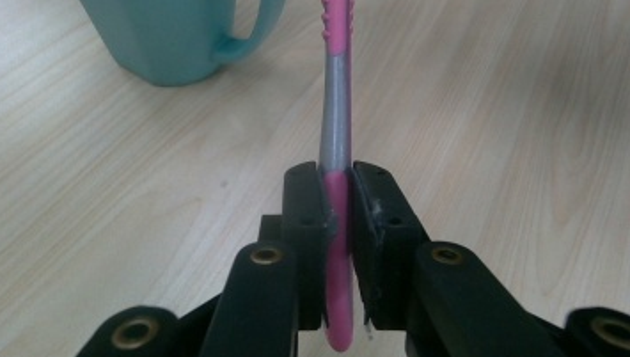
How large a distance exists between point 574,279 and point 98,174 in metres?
0.250

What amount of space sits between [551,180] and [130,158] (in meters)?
0.241

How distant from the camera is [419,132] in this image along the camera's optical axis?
0.236 metres

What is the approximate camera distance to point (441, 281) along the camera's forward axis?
61mm

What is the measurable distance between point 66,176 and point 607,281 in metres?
0.283

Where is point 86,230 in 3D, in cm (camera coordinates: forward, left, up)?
(17.3, 10.6, -2.4)

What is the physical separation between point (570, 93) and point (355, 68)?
15.7 centimetres

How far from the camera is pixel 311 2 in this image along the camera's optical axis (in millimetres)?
274

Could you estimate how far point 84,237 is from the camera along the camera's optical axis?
171 millimetres

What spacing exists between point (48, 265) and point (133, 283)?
1.49 inches

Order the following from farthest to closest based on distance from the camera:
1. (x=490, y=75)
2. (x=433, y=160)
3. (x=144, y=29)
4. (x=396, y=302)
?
1. (x=490, y=75)
2. (x=433, y=160)
3. (x=144, y=29)
4. (x=396, y=302)

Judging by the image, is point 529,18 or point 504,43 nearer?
point 504,43

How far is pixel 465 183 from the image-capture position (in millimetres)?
224

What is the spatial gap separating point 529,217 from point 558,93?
4.33 inches

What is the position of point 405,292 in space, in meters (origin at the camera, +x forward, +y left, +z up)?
(0.074, -0.017, -0.021)

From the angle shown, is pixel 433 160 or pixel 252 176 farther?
pixel 433 160

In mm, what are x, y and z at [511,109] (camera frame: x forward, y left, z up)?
(259, -130, 46)

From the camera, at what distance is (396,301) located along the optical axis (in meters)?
0.075

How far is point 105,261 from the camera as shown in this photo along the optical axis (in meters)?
0.168

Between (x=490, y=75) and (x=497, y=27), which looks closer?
(x=490, y=75)

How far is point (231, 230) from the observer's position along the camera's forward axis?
0.186 m

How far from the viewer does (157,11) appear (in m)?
0.166

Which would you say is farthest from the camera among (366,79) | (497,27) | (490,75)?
(497,27)
